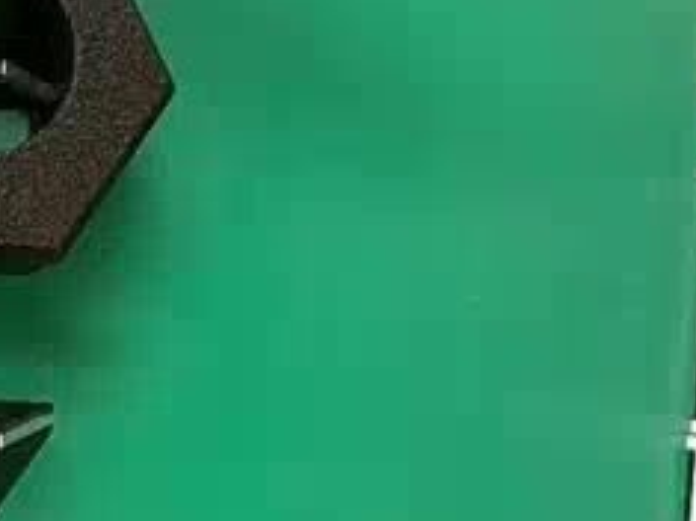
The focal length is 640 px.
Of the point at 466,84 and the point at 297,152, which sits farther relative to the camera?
the point at 466,84

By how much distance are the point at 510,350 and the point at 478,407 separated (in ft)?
0.106

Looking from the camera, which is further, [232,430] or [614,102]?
[614,102]

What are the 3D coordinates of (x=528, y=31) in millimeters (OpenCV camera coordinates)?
(90, -114, 319)

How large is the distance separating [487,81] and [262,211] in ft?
0.450

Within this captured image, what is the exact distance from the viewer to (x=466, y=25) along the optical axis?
11.46 inches

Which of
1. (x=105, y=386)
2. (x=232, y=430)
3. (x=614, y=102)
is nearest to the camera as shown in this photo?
(x=105, y=386)

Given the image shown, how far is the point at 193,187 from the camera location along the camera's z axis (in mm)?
209

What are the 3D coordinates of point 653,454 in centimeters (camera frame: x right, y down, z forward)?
(16.8, 10.7, 35.6)

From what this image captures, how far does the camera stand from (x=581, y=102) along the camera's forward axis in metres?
0.342

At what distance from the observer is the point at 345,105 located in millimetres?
247

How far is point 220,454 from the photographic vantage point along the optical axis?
0.687ft

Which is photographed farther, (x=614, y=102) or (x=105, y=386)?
(x=614, y=102)

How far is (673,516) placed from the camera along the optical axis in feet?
1.190

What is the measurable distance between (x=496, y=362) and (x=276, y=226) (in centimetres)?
12.5

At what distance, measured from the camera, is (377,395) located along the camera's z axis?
9.78 inches

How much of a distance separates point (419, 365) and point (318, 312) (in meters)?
0.054

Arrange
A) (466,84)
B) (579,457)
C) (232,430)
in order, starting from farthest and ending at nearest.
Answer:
(579,457) > (466,84) > (232,430)

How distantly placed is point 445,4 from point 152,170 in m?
0.159

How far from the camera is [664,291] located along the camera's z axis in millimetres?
376

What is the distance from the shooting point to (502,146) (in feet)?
0.987

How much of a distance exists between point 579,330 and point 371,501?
146mm

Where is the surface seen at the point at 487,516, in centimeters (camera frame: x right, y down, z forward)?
(6.1, 11.2, 28.1)
